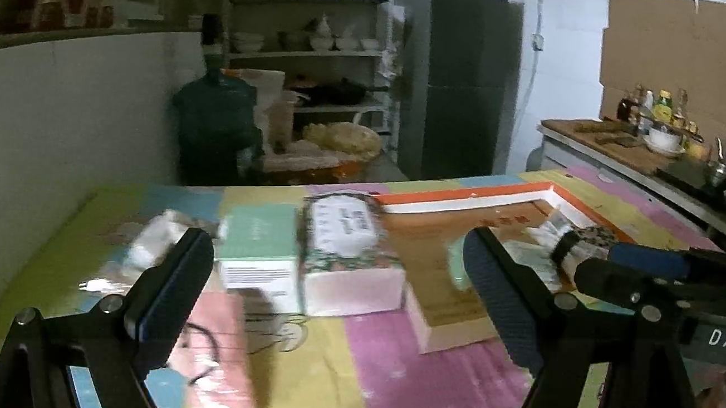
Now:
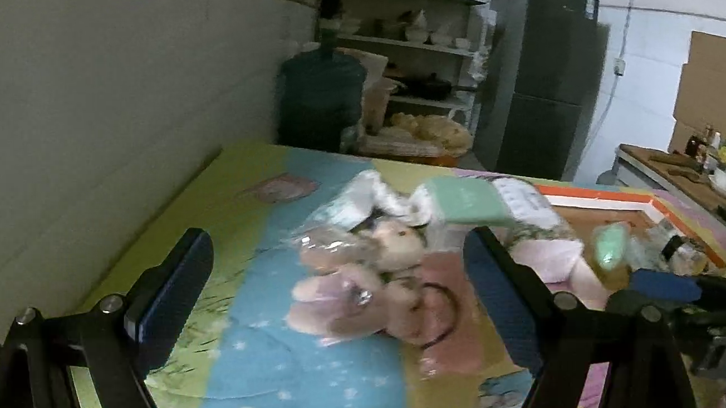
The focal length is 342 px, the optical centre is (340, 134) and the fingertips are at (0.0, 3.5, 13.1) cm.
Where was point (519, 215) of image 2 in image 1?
[321, 242]
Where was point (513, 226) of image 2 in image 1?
[306, 257]
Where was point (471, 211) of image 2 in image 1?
[256, 245]
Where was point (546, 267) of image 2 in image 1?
[362, 298]
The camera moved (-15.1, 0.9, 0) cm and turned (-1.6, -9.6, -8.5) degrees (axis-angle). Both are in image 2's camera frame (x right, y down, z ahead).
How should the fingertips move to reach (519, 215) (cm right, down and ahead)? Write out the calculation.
In image 1: (321, 242)
Lens distortion: too large to triangulate
Depth ≈ 29.0 cm
Right of the camera ≈ 17.1 cm
Down from the camera ≈ 7.8 cm
From the fingertips = (right, down, depth) - fingertips = (17.1, 7.8, 29.0) - (0.0, 3.5, 13.1) = (17.1, 4.3, 15.9) cm
Between the fingers? no
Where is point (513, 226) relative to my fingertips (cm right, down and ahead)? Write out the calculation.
In image 1: (306, 257)
Lens distortion: too large to triangulate
Depth ≈ 26.1 cm
Right of the camera ≈ 14.9 cm
Down from the camera ≈ 7.9 cm
From the fingertips = (right, down, depth) - fingertips = (14.9, 7.9, 26.1) - (0.0, 3.5, 13.1) = (14.9, 4.4, 13.0) cm
Between the fingers? no
